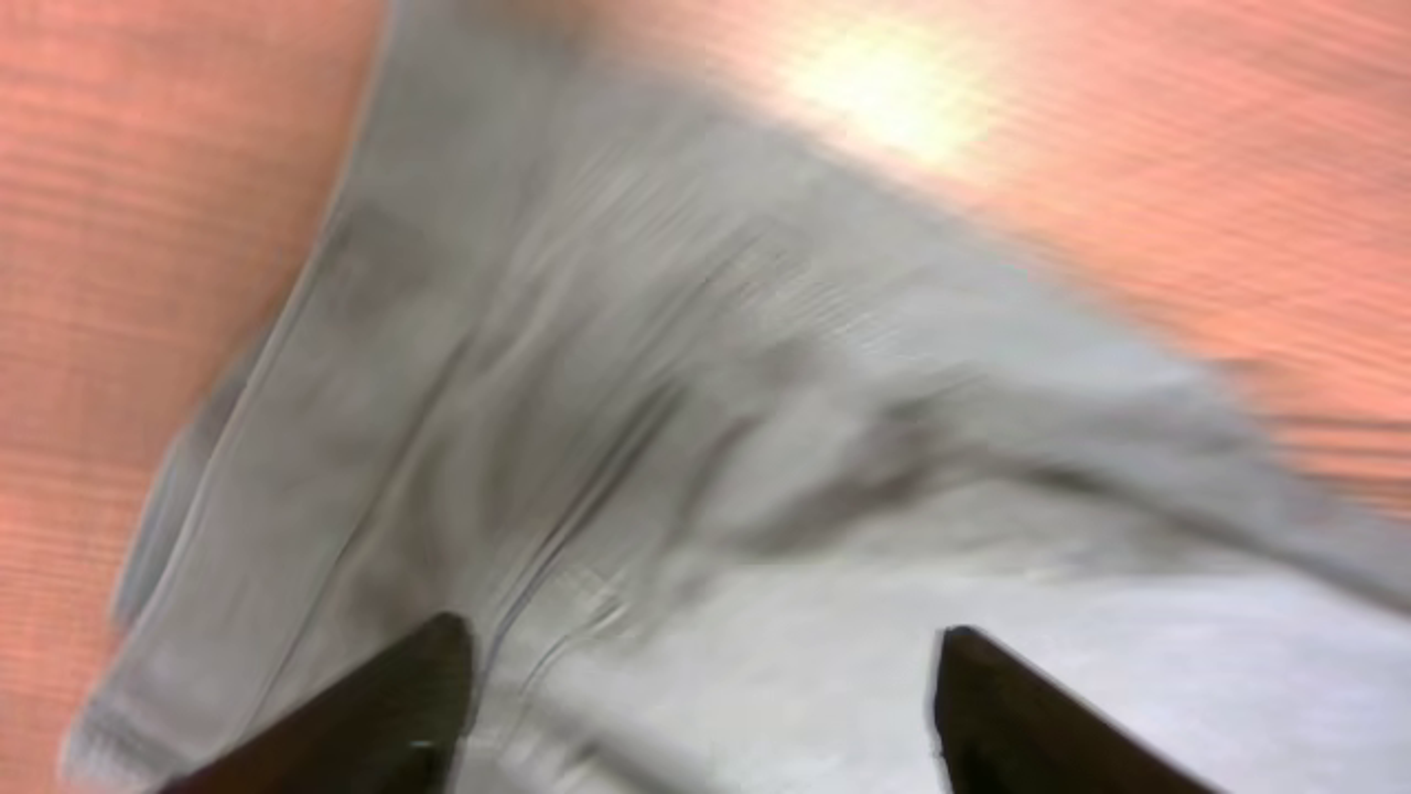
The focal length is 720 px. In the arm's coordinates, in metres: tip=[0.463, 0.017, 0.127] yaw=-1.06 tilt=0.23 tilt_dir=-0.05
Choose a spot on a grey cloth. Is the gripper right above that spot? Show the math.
Grey cloth: pixel (669, 409)
Going straight down, the gripper lands at: (652, 396)
Gap right in the image ~ 0.005 m
Gap up in the image ~ -0.004 m
Image right, in the arm's axes = (cos(yaw), sin(yaw)) = (cos(-1.06), sin(-1.06)) = (0.489, -0.872)
Image up, in the arm's axes = (-sin(yaw), cos(yaw)) = (0.872, 0.489)
Move = gap right * image right + gap up * image up = 0.005 * (0.489, -0.872) + (-0.004) * (0.872, 0.489) = (-0.001, -0.006) m
New position = tip + move = (0.463, 0.017) + (-0.001, -0.006) = (0.462, 0.011) m
Length of the move = sqrt((-0.001)**2 + (-0.006)**2) = 0.006 m
Lined up (within 0.02 m)? 0.006 < 0.02, so yes
